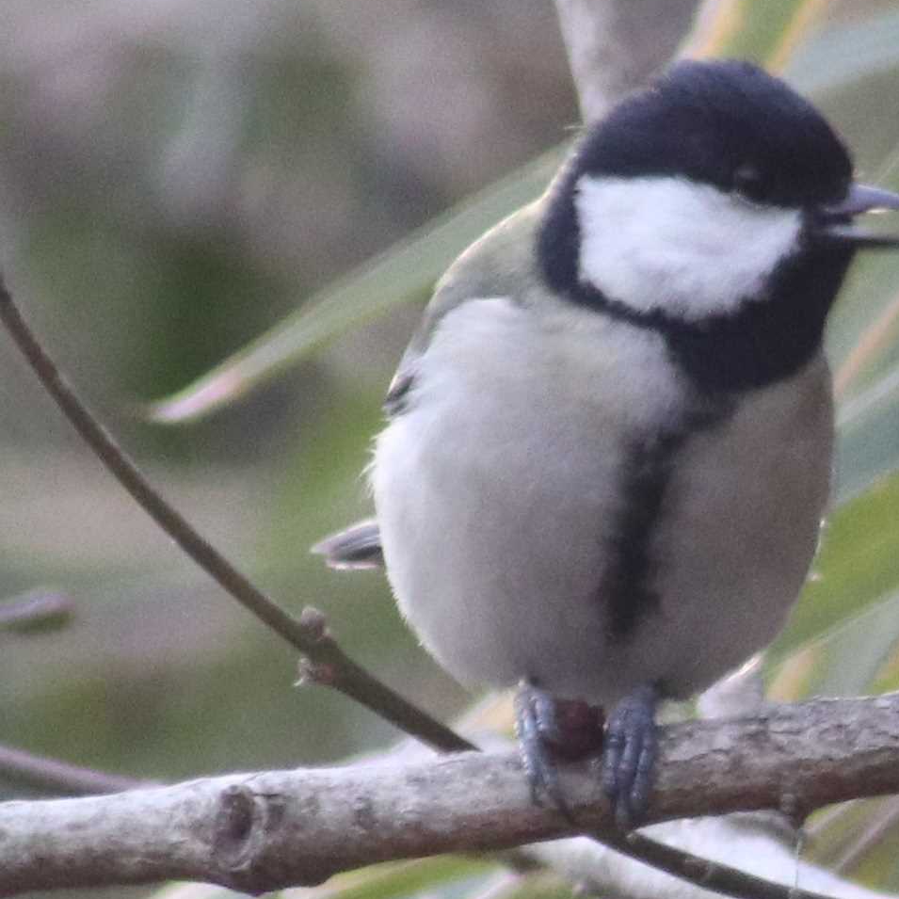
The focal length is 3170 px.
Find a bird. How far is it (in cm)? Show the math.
Location: (622, 416)
Endpoints: (532, 794), (756, 65)
Span in the image = sqrt((756 - 532)**2 + (794 - 65)**2) = 763 px
Actual span ~ 8.8 cm
Distance from the camera = focal length * actual span / span in the image = 3170 * 8.8 / 763 = 36.6 cm
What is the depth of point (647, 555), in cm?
35.9
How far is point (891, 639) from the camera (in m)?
0.411
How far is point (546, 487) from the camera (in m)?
0.355
